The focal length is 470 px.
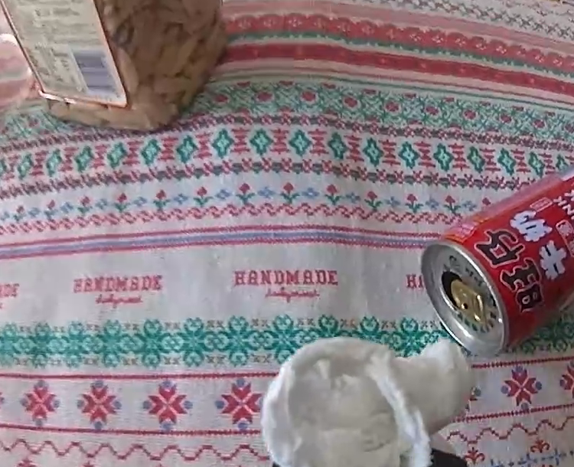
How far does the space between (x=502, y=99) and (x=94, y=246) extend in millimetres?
227

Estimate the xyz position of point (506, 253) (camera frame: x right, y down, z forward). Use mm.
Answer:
(72, 5, 144)

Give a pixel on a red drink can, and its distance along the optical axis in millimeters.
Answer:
(543,261), 142 millimeters

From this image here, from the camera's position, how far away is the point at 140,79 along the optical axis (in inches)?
7.88

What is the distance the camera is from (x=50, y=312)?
18.1 centimetres

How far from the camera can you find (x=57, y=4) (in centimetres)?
16.0

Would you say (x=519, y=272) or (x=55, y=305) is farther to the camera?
(x=55, y=305)

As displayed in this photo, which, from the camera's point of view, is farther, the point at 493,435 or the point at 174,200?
the point at 174,200

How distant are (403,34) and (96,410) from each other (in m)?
0.258

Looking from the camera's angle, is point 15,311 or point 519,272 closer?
point 519,272

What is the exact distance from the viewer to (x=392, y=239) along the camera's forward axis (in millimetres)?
200

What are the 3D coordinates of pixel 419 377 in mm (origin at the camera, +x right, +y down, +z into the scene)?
(27, 30, 92)

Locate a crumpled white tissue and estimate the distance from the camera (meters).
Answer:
[351,429], 0.086 meters

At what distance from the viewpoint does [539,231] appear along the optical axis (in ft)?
0.481

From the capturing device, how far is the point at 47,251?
19.5 cm

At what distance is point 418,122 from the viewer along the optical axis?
23.3cm

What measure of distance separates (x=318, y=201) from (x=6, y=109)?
0.200 m

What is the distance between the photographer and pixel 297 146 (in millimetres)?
216

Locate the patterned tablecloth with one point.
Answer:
(83,399)

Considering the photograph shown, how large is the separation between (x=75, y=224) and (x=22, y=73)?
5.32 inches
